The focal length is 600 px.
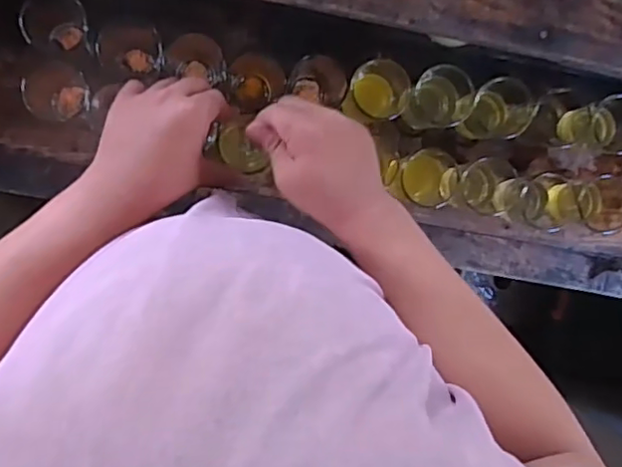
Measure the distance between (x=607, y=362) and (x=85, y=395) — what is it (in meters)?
1.397

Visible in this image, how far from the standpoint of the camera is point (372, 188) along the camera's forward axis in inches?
20.93

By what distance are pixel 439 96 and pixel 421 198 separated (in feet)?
0.367

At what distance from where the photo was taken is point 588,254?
72.0cm

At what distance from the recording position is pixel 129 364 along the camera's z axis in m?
0.289

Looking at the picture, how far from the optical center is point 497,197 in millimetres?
676

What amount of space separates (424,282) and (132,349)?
27.4 cm

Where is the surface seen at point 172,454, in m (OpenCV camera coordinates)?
(-0.059, 0.093, 0.249)

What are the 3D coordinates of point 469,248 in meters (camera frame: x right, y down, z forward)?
(0.178, 0.017, 0.702)

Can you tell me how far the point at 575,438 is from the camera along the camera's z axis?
1.501ft

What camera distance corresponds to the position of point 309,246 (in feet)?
1.439

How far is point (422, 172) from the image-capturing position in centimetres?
66.5

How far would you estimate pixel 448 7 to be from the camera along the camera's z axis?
53.0 centimetres

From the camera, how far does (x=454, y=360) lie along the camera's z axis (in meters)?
0.489

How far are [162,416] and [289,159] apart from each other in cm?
29.2

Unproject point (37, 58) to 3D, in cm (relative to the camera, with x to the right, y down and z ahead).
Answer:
(-28.5, -18.1, 60.4)

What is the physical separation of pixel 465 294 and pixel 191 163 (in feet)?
0.830
